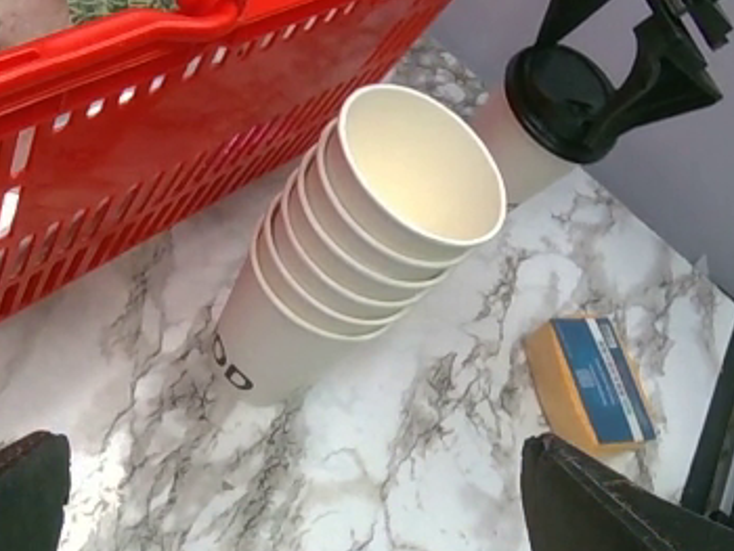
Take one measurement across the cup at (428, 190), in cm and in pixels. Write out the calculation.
Actual size ≈ 8.8 cm
Edges: (345, 107), (481, 243)
Apparent size = √((481 - 345)² + (243 - 107)²) = 192 px
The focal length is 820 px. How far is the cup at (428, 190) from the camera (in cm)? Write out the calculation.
Distance = focal length × actual size / apparent size = 820 × 8.8 / 192 = 37.6 cm
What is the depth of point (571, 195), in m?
0.749
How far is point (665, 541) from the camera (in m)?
0.092
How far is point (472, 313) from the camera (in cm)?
61.9
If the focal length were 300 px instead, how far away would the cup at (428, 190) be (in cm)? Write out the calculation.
Distance = focal length × actual size / apparent size = 300 × 8.8 / 192 = 13.8 cm
